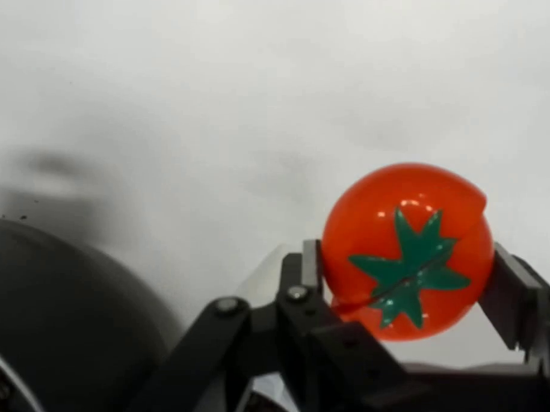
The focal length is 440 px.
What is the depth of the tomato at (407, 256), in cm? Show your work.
Physical span ≈ 6.0 cm
Opposite edges: (393, 164), (420, 337)
Apparent span = √((420 − 393)² + (337 − 164)²) = 175 px
Depth = focal length × physical span ÷ apparent span = 440 × 6.0 ÷ 175 = 15.1 cm
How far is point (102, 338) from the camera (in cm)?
21.0
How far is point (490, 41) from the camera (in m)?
0.207
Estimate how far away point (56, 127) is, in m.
0.248
